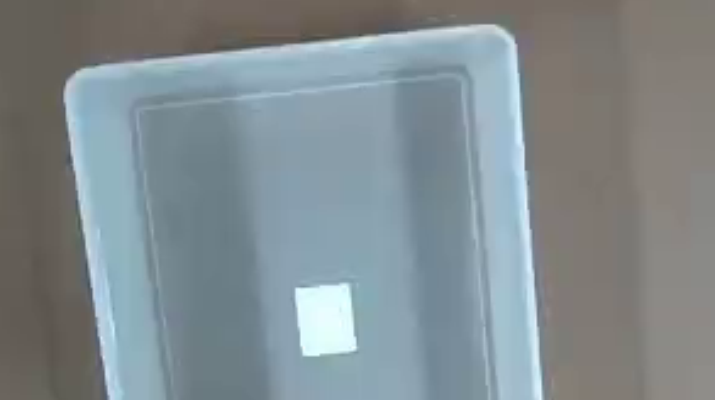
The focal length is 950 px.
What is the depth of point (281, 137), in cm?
60.1
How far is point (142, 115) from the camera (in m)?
0.600
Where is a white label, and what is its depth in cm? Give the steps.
Pixel: (325, 323)
Opposite edges: (321, 287), (329, 355)
Size in the image = sqrt((329 - 321)**2 + (355 - 287)**2) = 68 px
Actual size ~ 4.5 cm
Depth = focal length * actual size / size in the image = 950 * 4.5 / 68 = 62.9 cm
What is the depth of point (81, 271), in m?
0.614
